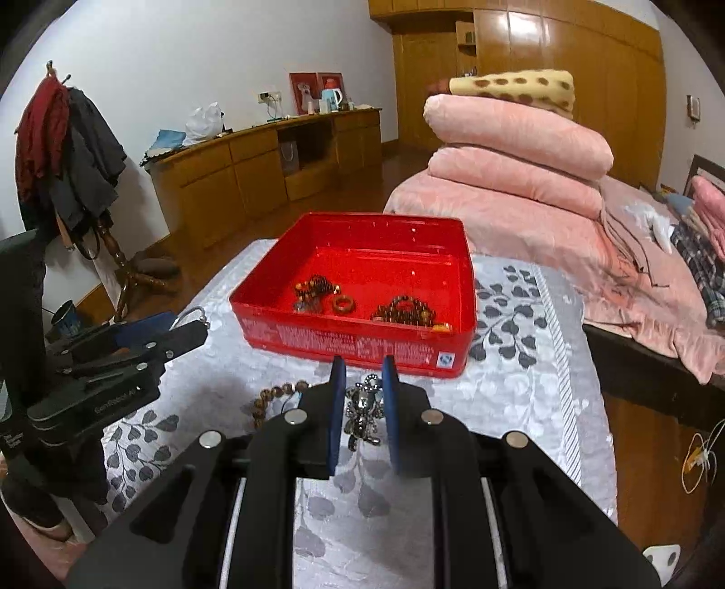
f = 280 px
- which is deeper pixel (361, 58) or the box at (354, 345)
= pixel (361, 58)
